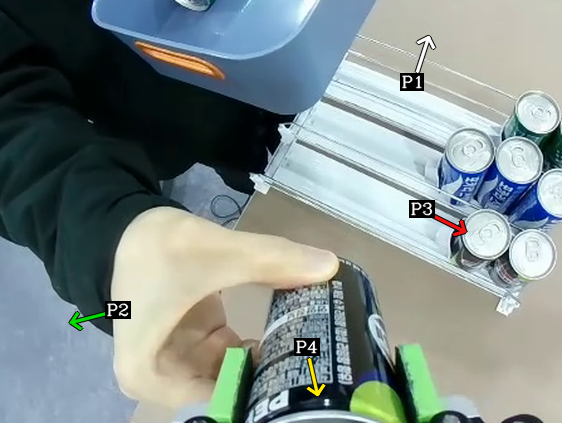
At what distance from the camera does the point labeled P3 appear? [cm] 43.1
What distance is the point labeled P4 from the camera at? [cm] 11.0
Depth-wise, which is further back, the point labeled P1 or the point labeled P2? point labeled P2
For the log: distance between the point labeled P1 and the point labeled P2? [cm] 167.4
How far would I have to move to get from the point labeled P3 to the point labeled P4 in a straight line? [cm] 36.8
